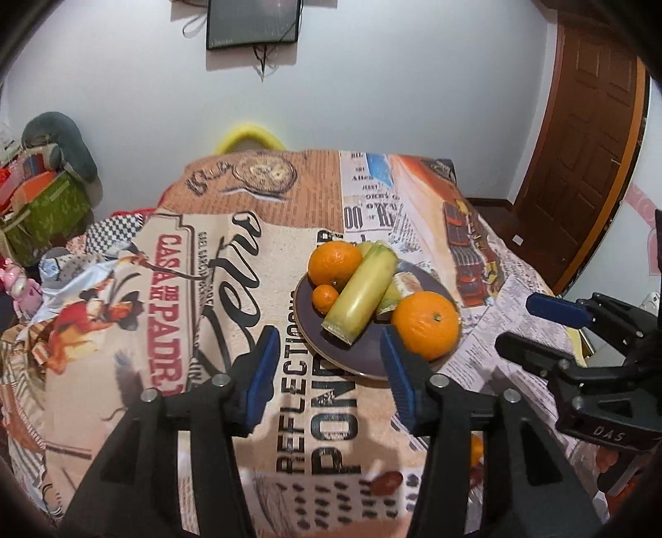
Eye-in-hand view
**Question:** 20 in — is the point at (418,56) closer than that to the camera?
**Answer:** No

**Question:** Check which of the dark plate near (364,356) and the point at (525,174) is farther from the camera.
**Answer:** The point at (525,174)

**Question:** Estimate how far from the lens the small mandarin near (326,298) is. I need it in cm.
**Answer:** 26.1 cm

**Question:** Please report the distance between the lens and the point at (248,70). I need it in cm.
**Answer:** 84.2 cm

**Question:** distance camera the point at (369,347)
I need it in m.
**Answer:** 0.250 m

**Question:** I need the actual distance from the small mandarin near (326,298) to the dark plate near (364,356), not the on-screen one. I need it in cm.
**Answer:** 7.1 cm

